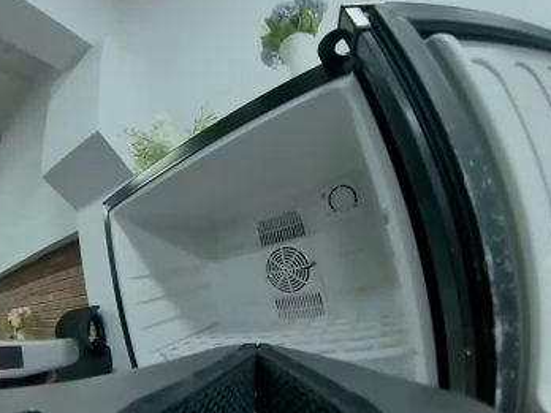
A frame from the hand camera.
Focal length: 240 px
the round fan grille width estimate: 3.1 in
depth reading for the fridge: 4.1 in
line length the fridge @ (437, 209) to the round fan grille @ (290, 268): 12.0 in
